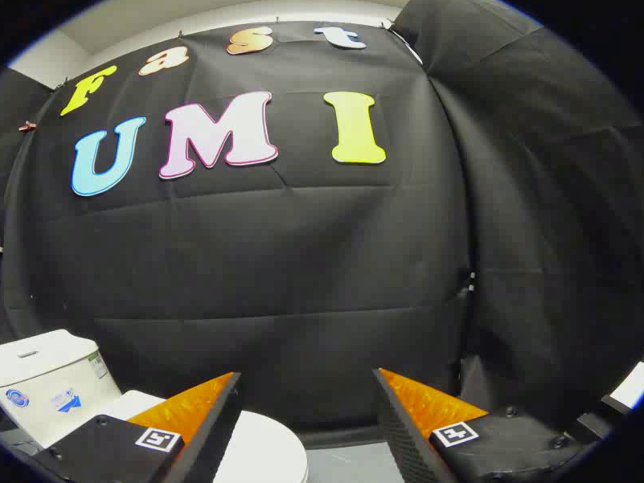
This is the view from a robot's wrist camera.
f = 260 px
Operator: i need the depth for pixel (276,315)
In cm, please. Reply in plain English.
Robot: I'd say 66.0 centimeters.
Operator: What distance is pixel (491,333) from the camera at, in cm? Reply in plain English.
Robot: Roughly 62.0 centimeters from the viewpoint.
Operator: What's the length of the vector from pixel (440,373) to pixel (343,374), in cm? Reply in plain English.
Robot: About 34.0 centimeters.
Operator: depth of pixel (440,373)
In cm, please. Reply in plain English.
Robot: It's roughly 70.4 centimeters from the lens.
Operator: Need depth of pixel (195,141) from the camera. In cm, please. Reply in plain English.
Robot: Around 68.8 centimeters.
